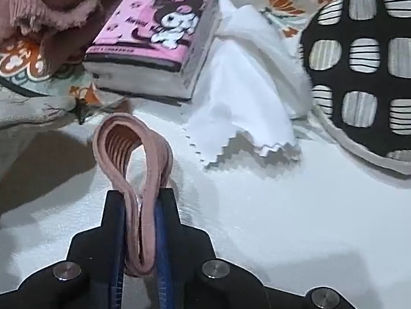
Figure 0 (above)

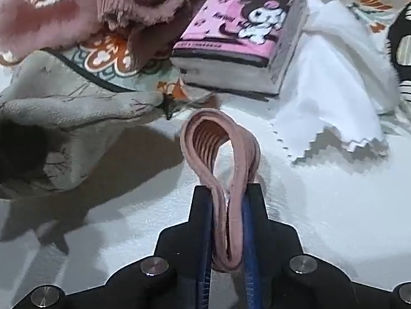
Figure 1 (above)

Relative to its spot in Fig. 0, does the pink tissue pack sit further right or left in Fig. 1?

right

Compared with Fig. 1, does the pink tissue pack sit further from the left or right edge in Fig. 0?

right

